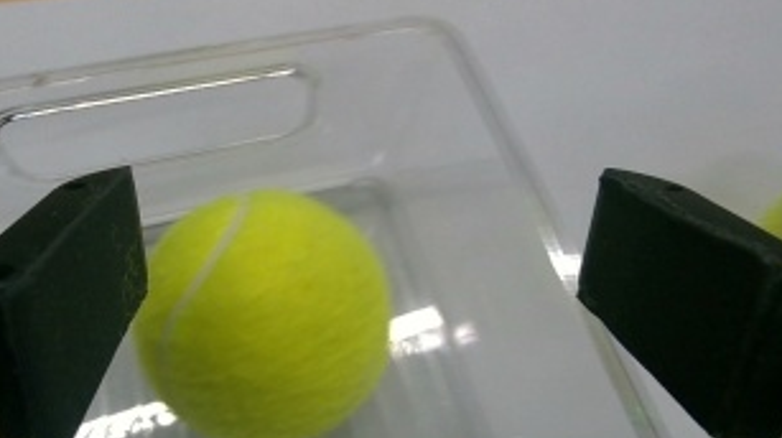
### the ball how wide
6.2 centimeters

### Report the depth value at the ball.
11.9 centimeters

